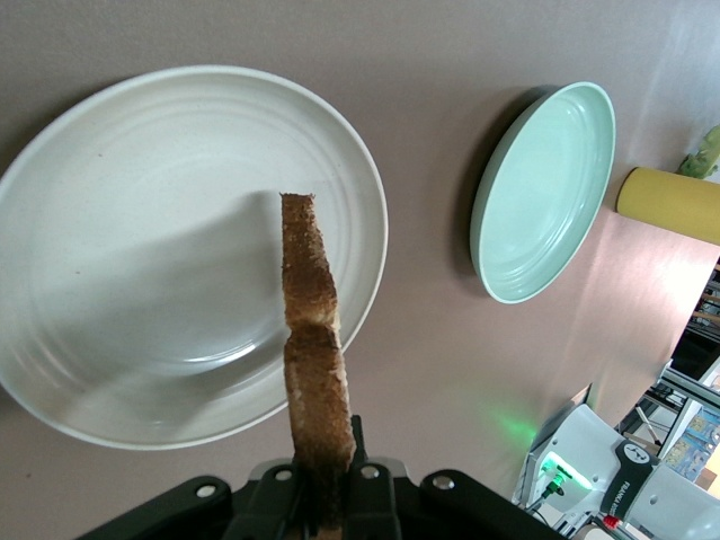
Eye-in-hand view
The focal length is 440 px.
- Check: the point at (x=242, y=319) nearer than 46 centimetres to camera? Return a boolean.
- true
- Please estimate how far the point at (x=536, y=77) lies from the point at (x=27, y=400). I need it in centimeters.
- 38.5 centimetres
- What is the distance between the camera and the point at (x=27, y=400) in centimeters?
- 18.0 centimetres
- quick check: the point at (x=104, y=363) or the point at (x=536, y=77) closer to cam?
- the point at (x=104, y=363)
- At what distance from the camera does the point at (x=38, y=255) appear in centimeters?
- 17.8 centimetres
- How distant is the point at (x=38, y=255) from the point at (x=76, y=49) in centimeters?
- 8.2 centimetres
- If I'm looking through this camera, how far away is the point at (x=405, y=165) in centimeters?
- 29.5 centimetres
